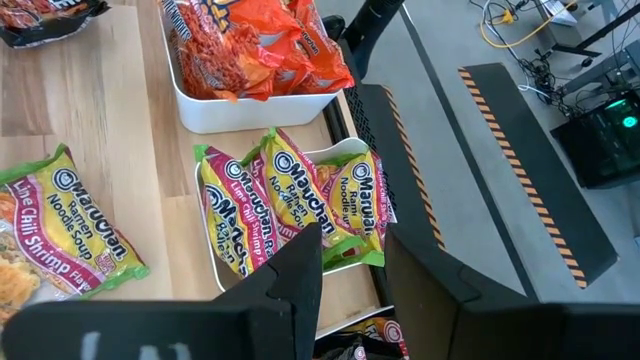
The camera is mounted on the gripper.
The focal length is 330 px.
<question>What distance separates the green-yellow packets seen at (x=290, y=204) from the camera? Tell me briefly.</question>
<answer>The green-yellow packets seen at (x=290, y=204) sits about 32.1 centimeters away.</answer>
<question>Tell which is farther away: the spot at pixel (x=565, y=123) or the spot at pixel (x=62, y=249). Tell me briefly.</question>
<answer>The spot at pixel (x=565, y=123), it's more distant.</answer>
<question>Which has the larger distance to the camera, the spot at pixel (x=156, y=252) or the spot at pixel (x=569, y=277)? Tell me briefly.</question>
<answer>the spot at pixel (x=569, y=277)</answer>
